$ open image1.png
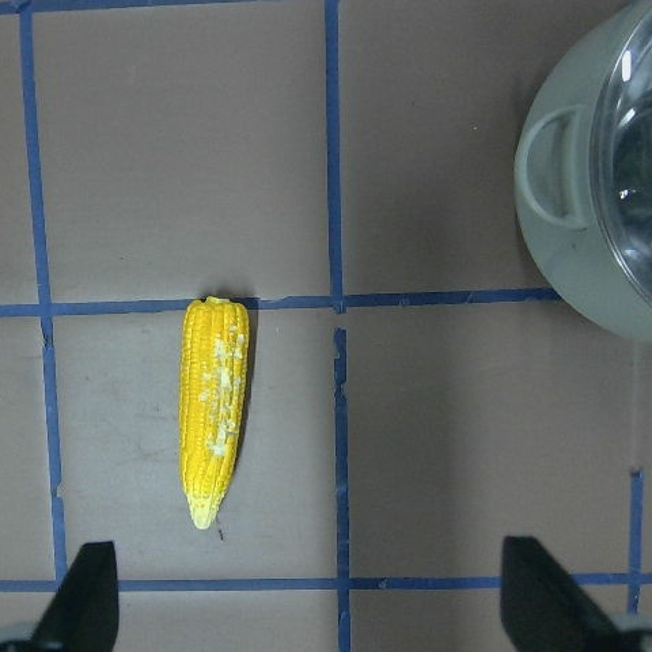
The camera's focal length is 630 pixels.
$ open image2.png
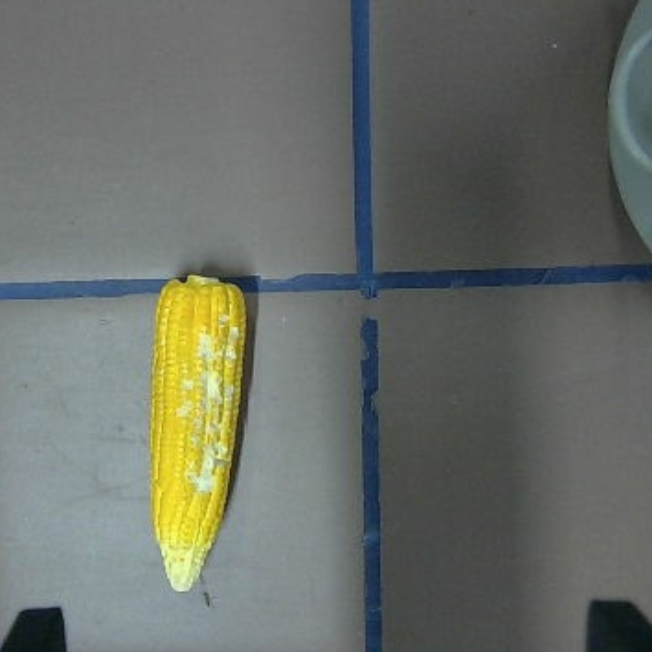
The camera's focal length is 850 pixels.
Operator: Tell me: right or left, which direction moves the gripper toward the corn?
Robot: left
